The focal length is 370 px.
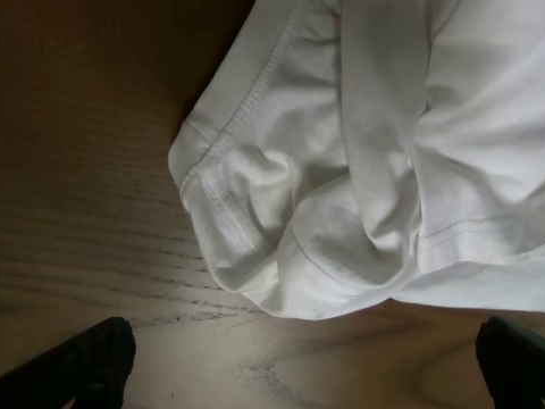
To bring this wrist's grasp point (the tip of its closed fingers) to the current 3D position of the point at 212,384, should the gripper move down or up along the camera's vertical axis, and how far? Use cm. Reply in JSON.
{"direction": "down", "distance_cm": 6.9}

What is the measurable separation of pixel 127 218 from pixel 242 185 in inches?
2.25

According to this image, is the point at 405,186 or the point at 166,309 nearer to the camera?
the point at 405,186

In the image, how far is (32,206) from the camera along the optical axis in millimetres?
180

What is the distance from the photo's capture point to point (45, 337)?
19.8 cm

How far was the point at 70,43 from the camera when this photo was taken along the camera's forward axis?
0.535 ft

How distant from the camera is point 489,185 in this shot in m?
0.176

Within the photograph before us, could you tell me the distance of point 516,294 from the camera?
20.0cm

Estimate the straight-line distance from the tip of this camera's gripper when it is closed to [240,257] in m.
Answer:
0.104

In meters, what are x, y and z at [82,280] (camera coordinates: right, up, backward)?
(-0.094, -0.037, -0.191)

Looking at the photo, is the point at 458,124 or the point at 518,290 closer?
the point at 458,124

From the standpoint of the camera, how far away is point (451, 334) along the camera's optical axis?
223mm

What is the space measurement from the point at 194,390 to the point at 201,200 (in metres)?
0.113

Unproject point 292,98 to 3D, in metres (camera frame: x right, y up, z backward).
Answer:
(0.010, 0.051, -0.177)

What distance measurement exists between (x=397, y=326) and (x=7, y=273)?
20.9 cm

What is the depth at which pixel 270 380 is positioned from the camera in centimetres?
21.8

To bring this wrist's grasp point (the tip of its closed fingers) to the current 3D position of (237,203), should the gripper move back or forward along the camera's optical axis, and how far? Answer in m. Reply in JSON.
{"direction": "forward", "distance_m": 0.093}

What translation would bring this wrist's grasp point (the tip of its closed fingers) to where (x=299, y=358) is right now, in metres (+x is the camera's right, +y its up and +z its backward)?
(0.008, -0.057, -0.121)

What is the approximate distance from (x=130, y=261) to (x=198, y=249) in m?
0.034

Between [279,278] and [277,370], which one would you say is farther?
[277,370]

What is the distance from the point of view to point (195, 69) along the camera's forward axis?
0.557 ft

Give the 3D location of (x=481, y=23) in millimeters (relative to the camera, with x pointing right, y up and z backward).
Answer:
(93, 80, -154)

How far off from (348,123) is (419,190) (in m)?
0.047

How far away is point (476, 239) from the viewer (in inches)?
6.89

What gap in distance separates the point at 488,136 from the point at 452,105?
0.96 inches
